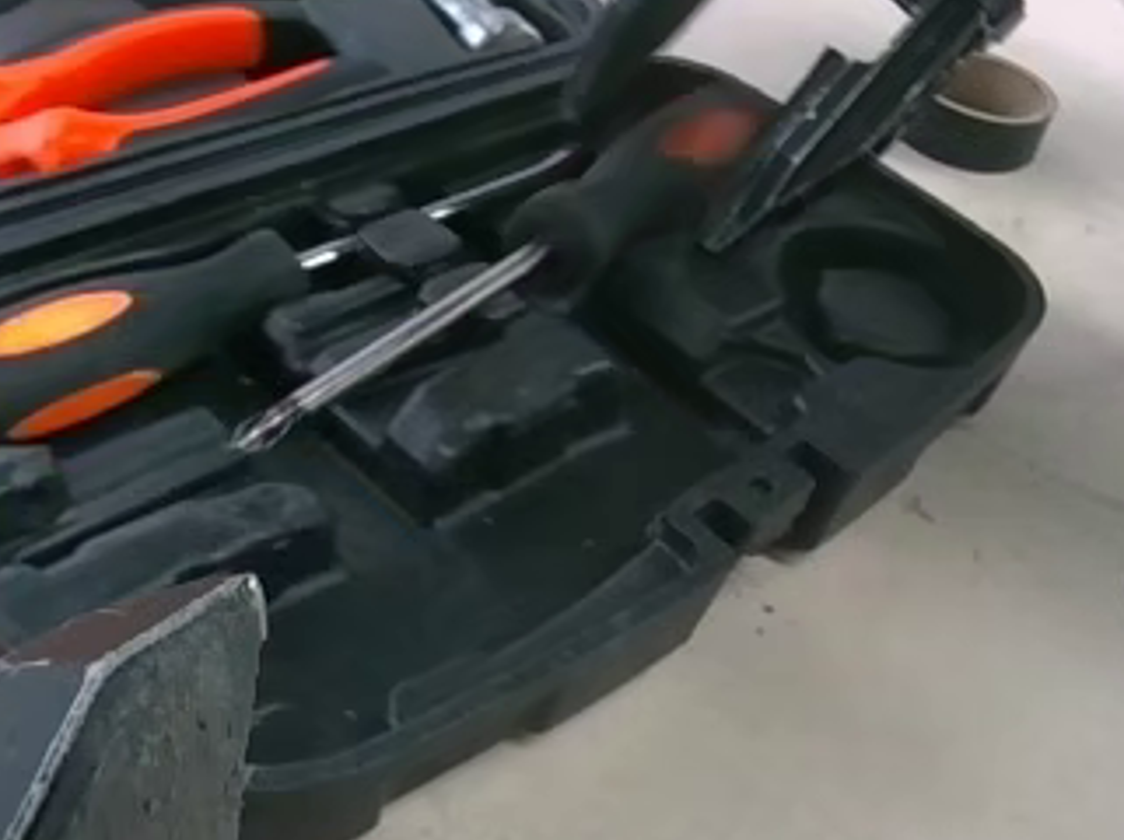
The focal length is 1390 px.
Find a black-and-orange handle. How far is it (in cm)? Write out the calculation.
Pixel: (33, 369)
Endpoints: (82, 288), (118, 405)
Apparent size = sqrt((118 - 82)^2 + (405 - 288)^2) = 122 px
Actual size ≈ 2.3 cm
Distance from the camera = focal length * actual size / apparent size = 1390 * 2.3 / 122 = 26.2 cm
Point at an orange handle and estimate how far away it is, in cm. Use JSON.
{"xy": [155, 50], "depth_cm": 32.2}
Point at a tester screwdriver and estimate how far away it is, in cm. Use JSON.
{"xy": [656, 176], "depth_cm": 31.9}
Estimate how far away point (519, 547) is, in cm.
25.0
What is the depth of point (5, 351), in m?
0.24
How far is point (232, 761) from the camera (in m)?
0.10
